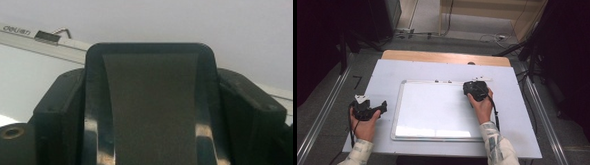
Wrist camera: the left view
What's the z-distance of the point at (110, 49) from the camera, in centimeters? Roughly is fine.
9 cm

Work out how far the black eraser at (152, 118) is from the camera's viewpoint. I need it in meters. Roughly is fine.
0.08 m

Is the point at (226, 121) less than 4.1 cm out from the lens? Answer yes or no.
no

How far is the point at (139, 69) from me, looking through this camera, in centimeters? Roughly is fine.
9 cm

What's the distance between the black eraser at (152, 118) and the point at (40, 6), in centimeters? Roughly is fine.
18 cm

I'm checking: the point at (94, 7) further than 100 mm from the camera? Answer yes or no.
yes

